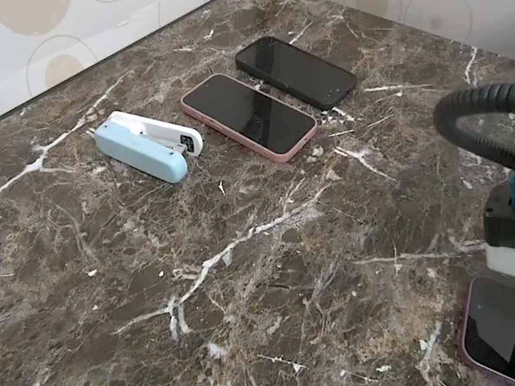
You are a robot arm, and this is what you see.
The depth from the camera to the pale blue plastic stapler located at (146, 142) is 41.3 cm.
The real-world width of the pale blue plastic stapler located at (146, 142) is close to 5.0 cm.
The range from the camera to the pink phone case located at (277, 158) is 43.3 cm.
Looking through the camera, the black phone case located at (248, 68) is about 53.7 cm away.
